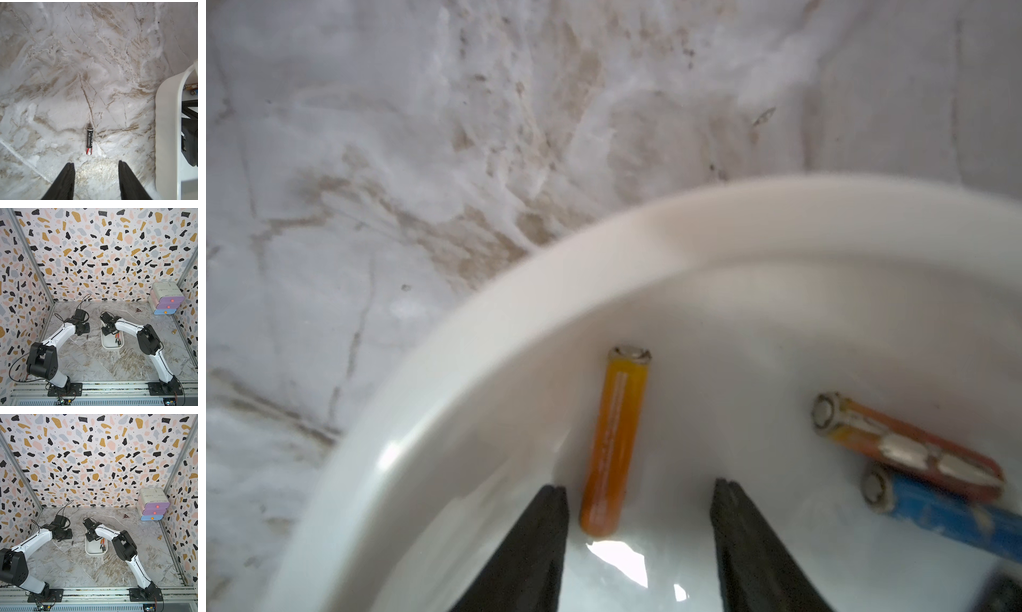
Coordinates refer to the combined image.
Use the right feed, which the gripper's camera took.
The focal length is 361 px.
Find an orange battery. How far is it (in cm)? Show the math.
Position in the image: (615, 441)
Edges: (596, 537), (631, 347)
Span in the image = sqrt((631 - 596)^2 + (537 - 347)^2) = 193 px
Actual span: about 4.8 cm
Depth = focal length * actual span / span in the image = 361 * 4.8 / 193 = 9.0 cm
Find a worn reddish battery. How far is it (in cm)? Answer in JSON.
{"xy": [908, 447], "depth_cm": 8.5}
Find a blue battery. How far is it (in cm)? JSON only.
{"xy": [962, 520], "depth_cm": 8.3}
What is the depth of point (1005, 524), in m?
0.082
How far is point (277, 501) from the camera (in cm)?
10.1
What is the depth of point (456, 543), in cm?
10.1
